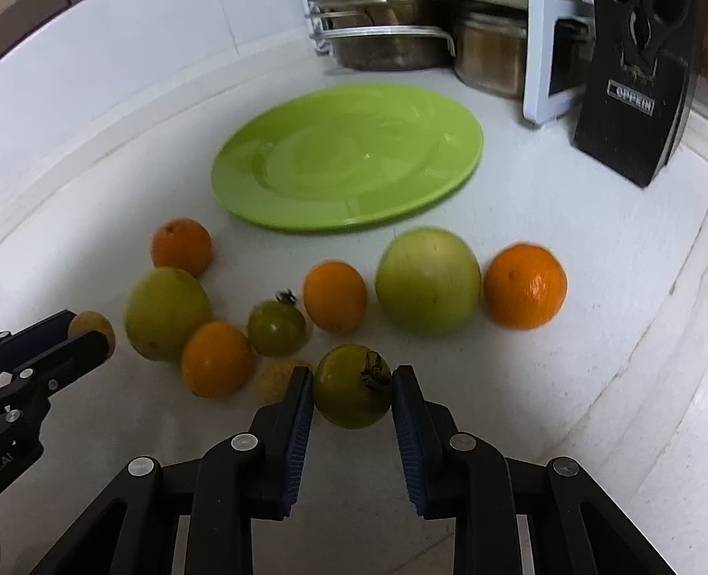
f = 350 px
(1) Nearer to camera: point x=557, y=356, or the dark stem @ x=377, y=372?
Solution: The dark stem @ x=377, y=372.
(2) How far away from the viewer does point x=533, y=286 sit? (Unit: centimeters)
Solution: 13.7 cm.
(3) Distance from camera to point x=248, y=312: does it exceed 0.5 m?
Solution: No.
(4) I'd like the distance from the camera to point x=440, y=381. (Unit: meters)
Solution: 0.154 m.
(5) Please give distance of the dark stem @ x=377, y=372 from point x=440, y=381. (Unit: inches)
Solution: 2.1 in.
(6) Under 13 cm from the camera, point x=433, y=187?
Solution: No.
